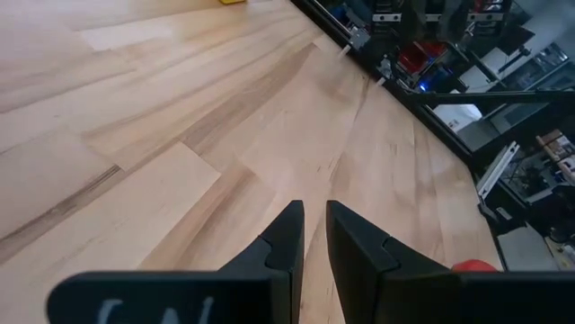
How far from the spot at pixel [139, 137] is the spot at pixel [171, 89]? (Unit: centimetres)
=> Looks like 6.6 cm.
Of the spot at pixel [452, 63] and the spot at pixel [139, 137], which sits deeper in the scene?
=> The spot at pixel [452, 63], by depth.
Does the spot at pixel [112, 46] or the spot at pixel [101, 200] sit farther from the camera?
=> The spot at pixel [112, 46] is the more distant one.
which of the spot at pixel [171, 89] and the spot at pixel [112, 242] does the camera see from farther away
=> It would be the spot at pixel [171, 89].
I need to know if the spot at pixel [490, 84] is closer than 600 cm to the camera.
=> yes
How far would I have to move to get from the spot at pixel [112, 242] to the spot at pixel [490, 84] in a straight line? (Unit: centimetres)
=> About 431.6 cm apart.
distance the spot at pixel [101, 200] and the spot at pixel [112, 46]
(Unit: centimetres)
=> About 14.7 cm apart.
